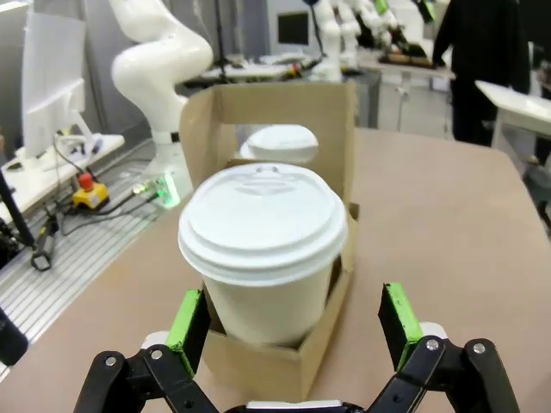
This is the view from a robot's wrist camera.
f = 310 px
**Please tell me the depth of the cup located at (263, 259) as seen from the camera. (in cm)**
13.5

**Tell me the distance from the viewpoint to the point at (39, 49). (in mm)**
527

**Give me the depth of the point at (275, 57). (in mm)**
2692

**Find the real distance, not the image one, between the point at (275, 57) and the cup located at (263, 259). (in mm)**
2957

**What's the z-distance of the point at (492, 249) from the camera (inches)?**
13.8

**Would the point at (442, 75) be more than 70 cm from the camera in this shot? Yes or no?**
yes

